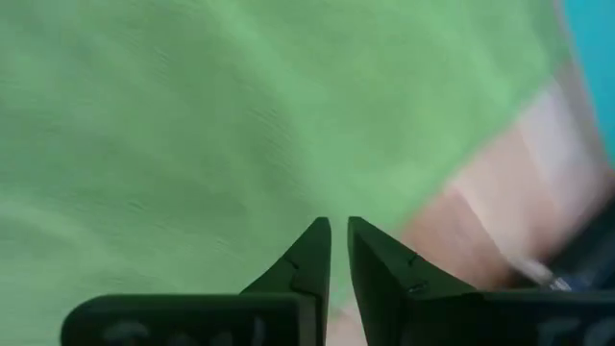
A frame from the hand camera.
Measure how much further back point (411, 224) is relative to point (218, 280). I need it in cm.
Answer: 2.4
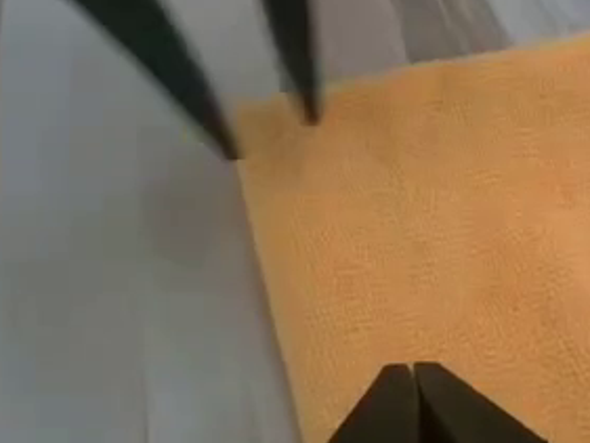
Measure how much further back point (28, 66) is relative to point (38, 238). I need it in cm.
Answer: 3.8
